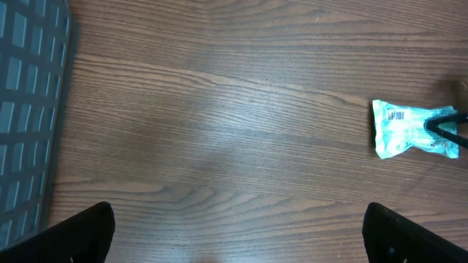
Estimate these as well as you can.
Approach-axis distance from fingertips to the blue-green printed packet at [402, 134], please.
245 millimeters
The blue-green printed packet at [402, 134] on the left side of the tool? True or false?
false
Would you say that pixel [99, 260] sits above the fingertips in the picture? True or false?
false
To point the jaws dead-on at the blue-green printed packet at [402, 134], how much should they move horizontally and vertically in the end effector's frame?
251 millimeters to the right / 85 millimeters down
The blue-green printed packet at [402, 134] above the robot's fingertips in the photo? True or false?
true
